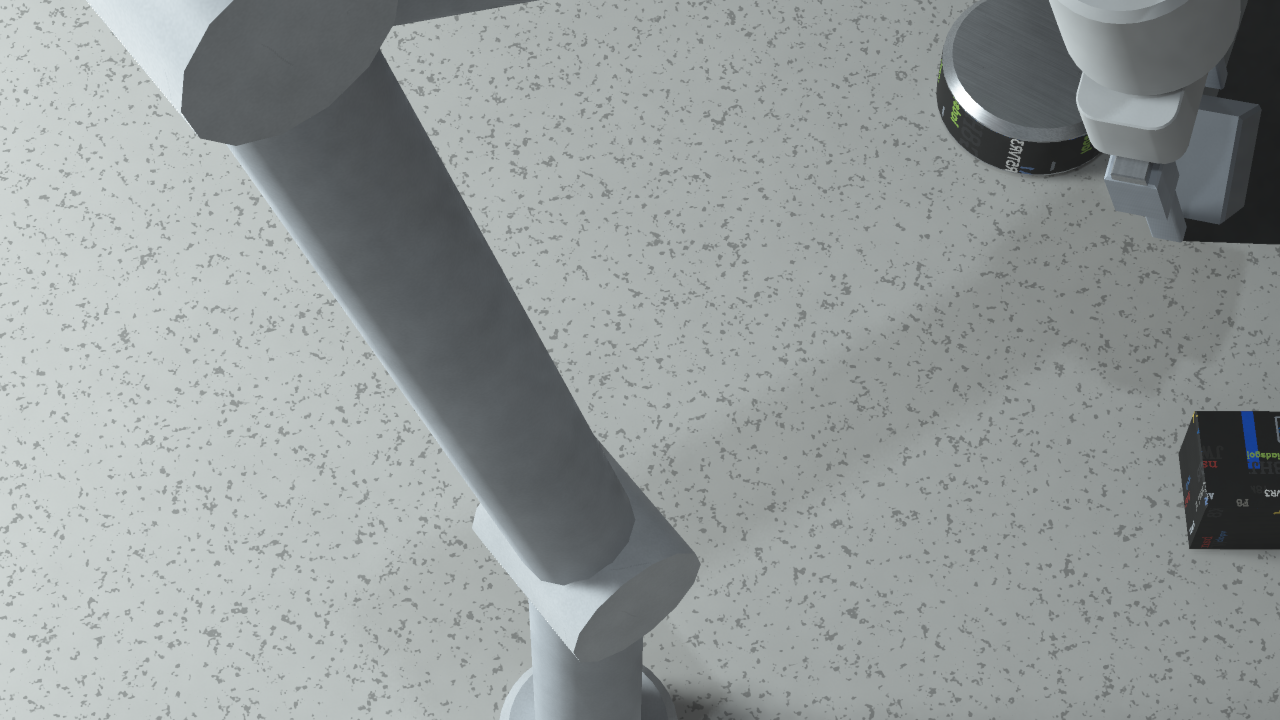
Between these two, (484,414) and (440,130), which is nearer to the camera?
(484,414)

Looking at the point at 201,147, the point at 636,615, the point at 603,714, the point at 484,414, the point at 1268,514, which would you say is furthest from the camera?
the point at 201,147

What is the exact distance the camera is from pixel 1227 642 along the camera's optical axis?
1.132 metres

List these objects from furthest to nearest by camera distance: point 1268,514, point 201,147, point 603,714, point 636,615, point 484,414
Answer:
point 201,147 > point 1268,514 > point 603,714 > point 636,615 > point 484,414

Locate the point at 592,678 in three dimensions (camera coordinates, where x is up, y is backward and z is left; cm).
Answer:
(-11.3, -98.4, 1.7)

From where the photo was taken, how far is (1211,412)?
3.747ft

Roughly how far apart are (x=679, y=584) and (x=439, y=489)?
24.9cm

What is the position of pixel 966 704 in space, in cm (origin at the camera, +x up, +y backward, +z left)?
(-13.9, -111.7, -13.2)

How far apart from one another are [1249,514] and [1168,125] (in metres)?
0.270

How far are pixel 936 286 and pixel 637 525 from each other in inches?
13.40

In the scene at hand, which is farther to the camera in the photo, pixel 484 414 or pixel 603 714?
pixel 603 714

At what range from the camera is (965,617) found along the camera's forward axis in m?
1.137

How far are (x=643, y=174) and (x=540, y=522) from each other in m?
0.417

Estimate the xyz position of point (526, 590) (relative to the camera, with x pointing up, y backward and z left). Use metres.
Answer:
(-0.077, -0.927, 0.038)

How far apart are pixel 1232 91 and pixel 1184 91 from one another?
235 mm

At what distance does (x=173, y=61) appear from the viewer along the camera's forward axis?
0.548m

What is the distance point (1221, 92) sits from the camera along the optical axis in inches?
44.63

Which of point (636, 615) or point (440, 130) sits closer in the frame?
point (636, 615)

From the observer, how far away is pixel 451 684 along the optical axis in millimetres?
1119

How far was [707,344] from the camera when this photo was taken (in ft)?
3.940

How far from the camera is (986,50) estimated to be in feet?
4.065

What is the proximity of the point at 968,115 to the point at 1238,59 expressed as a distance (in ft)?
0.489

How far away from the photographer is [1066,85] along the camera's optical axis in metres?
1.230
